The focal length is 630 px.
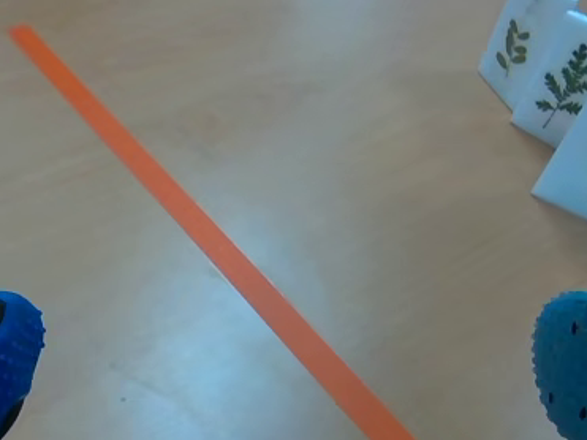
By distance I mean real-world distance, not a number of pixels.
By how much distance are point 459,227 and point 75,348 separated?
251 millimetres

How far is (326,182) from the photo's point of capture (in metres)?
0.428

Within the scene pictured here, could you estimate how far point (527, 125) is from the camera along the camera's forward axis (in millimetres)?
489

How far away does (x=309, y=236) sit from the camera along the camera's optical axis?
39.3 cm

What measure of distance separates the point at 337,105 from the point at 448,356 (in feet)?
0.722

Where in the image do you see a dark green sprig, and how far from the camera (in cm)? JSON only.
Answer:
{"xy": [568, 79], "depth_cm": 46.0}

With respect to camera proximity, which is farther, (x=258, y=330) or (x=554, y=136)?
(x=554, y=136)

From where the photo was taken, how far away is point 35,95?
1.490 ft

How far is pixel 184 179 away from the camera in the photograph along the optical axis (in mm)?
414

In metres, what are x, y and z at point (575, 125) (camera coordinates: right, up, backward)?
(0.175, 0.057, -0.412)

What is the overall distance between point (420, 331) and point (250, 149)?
17.4 centimetres

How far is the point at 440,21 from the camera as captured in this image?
0.585 meters

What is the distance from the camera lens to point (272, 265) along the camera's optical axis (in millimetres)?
374

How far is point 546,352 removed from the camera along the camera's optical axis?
0.347 feet

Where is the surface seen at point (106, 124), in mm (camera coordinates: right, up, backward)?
(-133, 68, -442)

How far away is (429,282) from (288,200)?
10.4 cm

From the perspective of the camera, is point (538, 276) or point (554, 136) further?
point (554, 136)

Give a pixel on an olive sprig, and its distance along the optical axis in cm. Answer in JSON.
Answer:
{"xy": [511, 37], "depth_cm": 50.9}

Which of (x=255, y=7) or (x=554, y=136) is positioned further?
(x=255, y=7)
